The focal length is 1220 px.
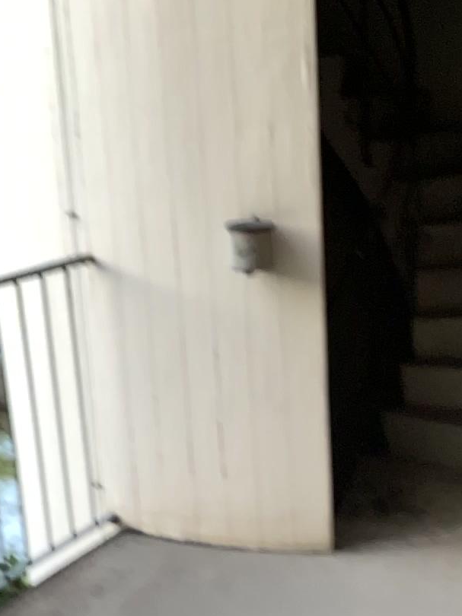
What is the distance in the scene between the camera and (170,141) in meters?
4.07

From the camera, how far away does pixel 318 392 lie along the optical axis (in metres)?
4.08

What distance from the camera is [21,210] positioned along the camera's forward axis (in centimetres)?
450

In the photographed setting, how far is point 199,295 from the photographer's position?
4140 mm

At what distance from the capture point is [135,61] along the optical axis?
407 cm

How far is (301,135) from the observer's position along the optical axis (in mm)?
3938

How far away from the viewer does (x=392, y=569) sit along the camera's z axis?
158 inches

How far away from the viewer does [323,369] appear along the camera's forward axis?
4118 mm

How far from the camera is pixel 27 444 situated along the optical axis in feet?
14.2
